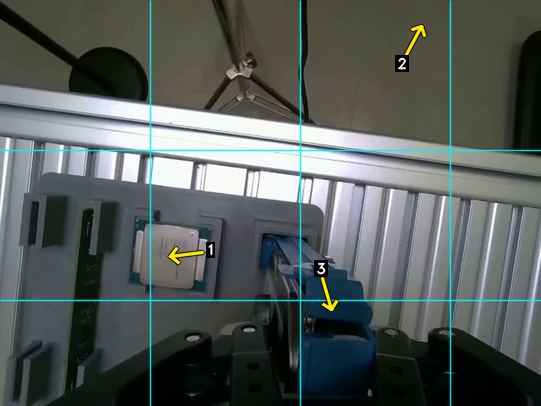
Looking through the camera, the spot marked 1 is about 23 cm away.
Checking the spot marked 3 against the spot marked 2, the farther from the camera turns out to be the spot marked 2.
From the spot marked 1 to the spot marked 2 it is 124 cm.
